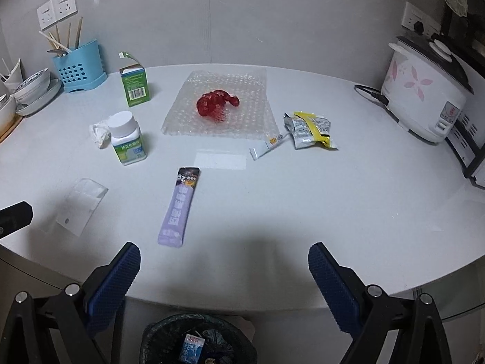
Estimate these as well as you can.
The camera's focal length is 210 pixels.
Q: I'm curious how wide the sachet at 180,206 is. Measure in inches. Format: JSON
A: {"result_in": 1.0}
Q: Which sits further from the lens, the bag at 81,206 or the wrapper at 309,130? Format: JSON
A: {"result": "wrapper"}
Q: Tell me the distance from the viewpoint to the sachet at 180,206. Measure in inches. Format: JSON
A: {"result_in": 9.5}
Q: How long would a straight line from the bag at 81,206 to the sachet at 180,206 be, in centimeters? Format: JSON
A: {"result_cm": 14.4}
